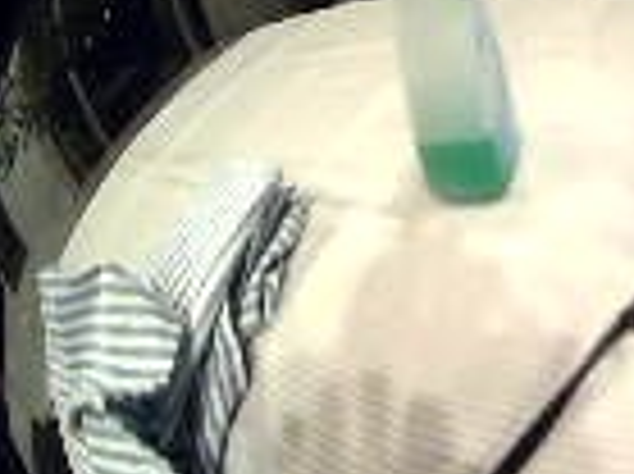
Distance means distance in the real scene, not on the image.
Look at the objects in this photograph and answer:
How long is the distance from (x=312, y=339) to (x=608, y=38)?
0.382m

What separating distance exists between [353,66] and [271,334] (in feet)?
1.056

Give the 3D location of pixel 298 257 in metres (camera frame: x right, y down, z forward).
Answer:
(-0.013, 0.014, 0.272)

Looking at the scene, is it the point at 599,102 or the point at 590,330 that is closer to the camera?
the point at 590,330

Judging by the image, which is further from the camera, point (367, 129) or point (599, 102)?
point (367, 129)

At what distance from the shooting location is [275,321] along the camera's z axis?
25.0 centimetres

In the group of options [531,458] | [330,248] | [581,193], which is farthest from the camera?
[330,248]

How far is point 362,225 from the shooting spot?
25.7 cm

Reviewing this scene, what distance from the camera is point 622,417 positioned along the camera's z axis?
0.354 feet

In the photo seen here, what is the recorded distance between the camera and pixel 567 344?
0.140 m

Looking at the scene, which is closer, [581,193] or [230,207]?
[581,193]

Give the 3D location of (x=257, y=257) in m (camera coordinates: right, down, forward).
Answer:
(-0.042, 0.013, 0.264)

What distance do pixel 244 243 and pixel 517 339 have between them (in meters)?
0.174

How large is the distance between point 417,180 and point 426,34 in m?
0.116

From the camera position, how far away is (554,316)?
151mm

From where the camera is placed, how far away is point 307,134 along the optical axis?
14.51 inches

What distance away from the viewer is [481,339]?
0.167m

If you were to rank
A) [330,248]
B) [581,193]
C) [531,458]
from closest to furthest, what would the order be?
[531,458] < [581,193] < [330,248]

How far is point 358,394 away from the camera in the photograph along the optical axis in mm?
189

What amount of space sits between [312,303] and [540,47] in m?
0.309

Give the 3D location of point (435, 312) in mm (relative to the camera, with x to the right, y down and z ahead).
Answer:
(61, 40, 191)

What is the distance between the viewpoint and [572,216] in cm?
17.6

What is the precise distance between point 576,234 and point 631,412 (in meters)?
0.104
